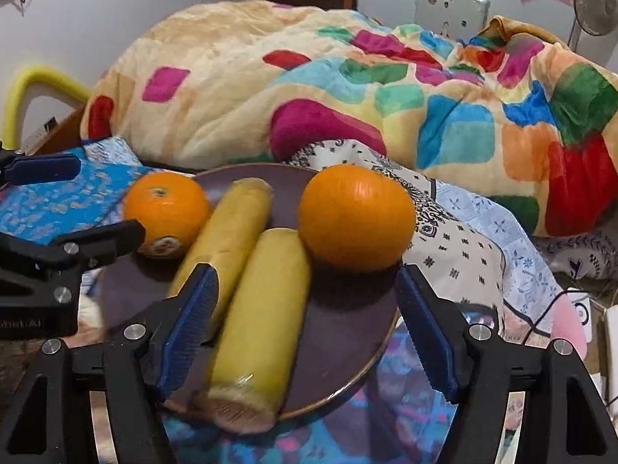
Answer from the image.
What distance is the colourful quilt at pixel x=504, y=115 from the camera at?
The colourful quilt at pixel x=504, y=115 sits about 16.3 inches away.
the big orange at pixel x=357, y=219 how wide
Just about 2.5 inches.
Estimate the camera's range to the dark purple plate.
The camera is 6.5 inches from the dark purple plate.
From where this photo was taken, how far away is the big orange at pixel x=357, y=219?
Approximately 5.9 inches.
